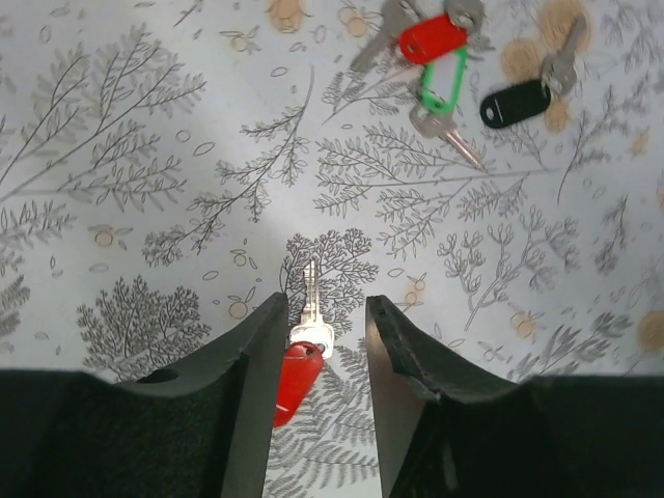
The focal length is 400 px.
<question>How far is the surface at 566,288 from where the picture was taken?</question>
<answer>10.1 inches.</answer>
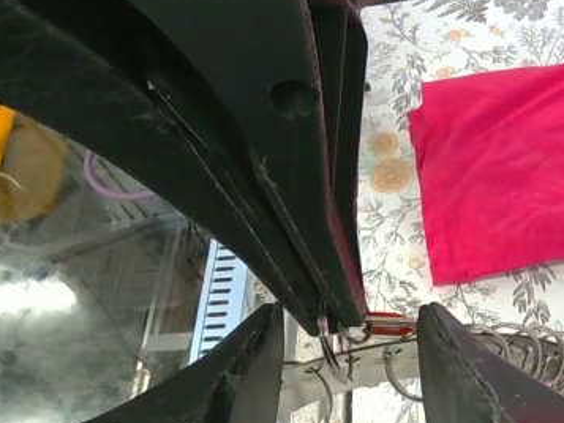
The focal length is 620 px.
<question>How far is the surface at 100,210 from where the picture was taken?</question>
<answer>25.1 inches.</answer>
